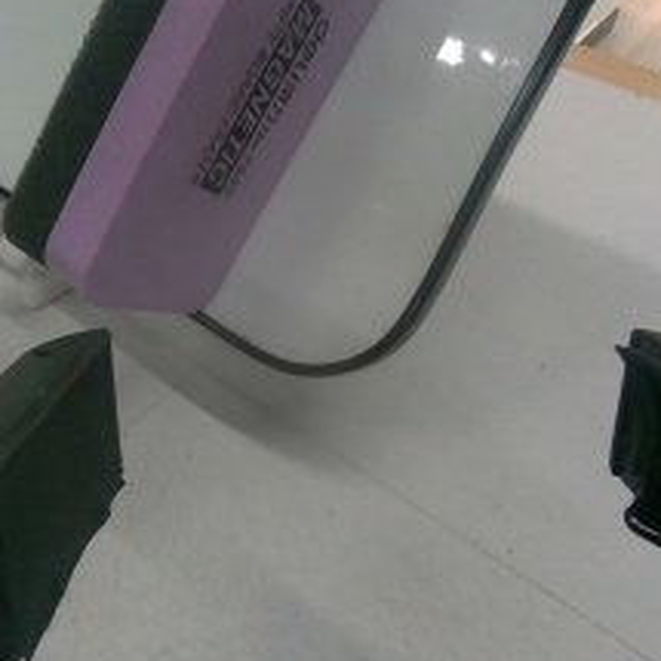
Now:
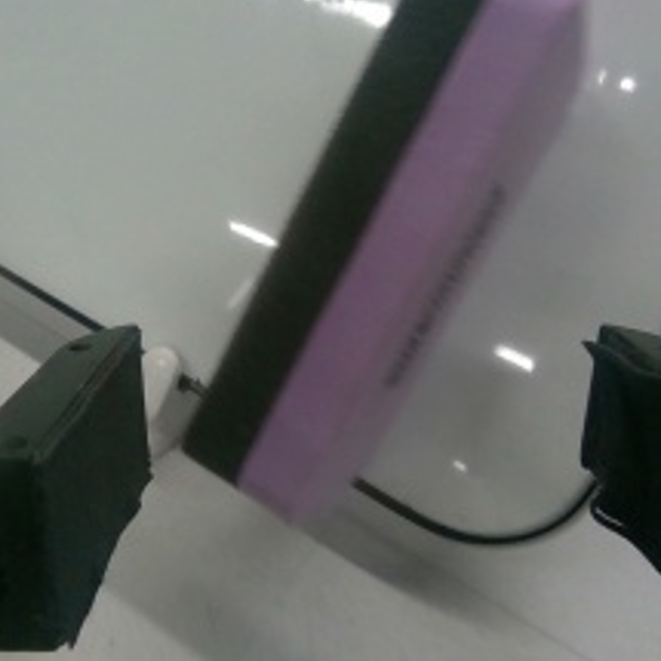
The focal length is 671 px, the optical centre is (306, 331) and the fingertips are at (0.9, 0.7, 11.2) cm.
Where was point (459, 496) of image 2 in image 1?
[291, 326]
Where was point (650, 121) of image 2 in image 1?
out of view
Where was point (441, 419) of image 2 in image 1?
[282, 253]
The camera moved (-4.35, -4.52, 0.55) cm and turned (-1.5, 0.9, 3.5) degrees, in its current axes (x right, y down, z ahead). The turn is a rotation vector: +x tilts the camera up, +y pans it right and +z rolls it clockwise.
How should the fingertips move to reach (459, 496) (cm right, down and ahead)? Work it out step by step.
In image 1: (291, 326)
Lens distortion: small
Without the rotation = (291, 326) rotated by (1.5, -0.9, -3.5) degrees = (280, 310)
Disparity in y = 310 - 496 = -186 px
Pixels from centre = 310 - 331 = -21 px
Depth = (focal length * move down - pixels from centre * move ahead) / disparity = (671 * (-4.52) - (-21) * 0.55) / (-186) = (-3032.92 - (-11.55)) / (-186) = -3021.37 / (-186) = 16.2 cm
Right of the camera = (x - centre x) * depth / focal length = (459 - 306) * 16.2 / 671 = 3.7 cm
Down from the camera = (y - centre y) * depth / focal length = (496 - 331) * 16.2 / 671 = 4.0 cm
From the fingertips = (right, down, depth) - fingertips = (3.7, 4.0, 16.2) - (0.9, 0.7, 11.2) = (2.8, 3.3, 5.0) cm
Between the fingers? no
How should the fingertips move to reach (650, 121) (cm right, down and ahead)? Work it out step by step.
In image 1: out of view, so can't triangulate
Depth ≈ 14.4 cm
Right of the camera = (x - centre x) * depth / focal length = (650 - 306) * 14.4 / 671 = 7.4 cm
Down from the camera = (y - centre y) * depth / focal length = (121 - 331) * 14.4 / 671 = -4.5 cm
From the fingertips = (right, down, depth) - fingertips = (7.4, -4.5, 14.4) - (0.9, 0.7, 11.2) = (6.5, -5.2, 3.2) cm
Between the fingers? no
